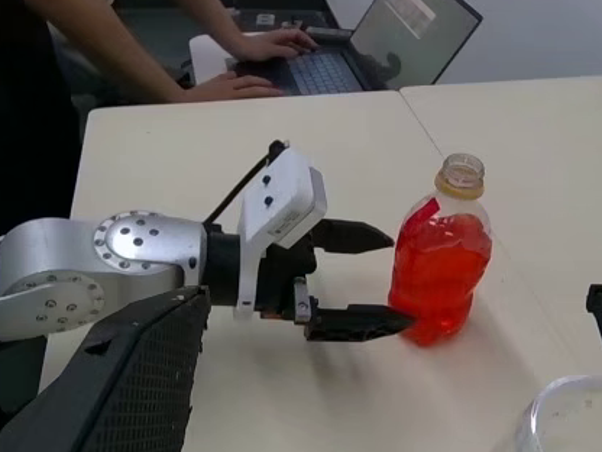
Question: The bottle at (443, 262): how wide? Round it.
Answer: About 6 cm.

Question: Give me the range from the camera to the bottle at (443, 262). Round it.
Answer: About 39 cm.

